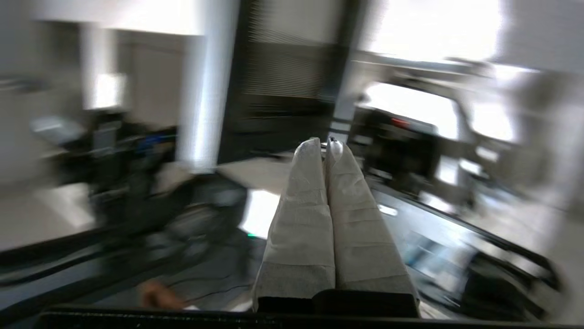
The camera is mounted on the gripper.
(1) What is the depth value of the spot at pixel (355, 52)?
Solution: 0.434 m or so.
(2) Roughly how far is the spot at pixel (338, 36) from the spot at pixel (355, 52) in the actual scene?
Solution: Looks like 0.035 m.
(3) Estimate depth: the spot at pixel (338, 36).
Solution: Estimated at 0.436 m.
